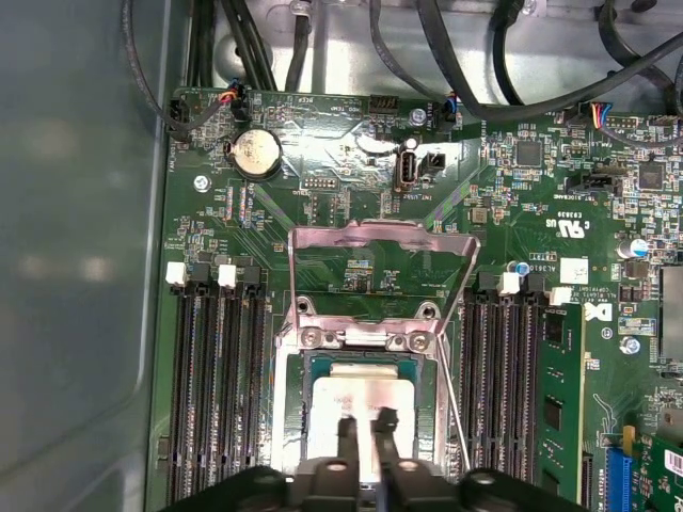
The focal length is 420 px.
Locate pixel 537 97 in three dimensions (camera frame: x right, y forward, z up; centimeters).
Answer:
(9.8, 20.8, 8.2)

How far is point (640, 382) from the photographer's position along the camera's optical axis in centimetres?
19.1

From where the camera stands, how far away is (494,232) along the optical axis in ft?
0.630

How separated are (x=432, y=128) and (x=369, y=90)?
3.8 cm

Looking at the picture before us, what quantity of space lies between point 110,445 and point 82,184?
3.76 inches

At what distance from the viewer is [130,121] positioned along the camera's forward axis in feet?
0.521

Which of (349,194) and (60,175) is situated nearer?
(60,175)

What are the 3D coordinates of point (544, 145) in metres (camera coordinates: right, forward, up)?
(0.095, 0.195, 0.054)

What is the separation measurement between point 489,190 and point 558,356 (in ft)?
0.254

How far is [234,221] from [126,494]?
0.122 m

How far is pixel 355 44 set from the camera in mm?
208

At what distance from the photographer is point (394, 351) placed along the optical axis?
183 mm

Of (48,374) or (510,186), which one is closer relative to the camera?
(48,374)

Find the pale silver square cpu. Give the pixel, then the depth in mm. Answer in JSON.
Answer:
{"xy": [358, 396], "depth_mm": 178}

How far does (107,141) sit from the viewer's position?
0.143 meters

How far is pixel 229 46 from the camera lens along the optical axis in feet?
0.678

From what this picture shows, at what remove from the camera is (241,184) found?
189 millimetres

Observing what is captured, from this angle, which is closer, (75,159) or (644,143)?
(75,159)
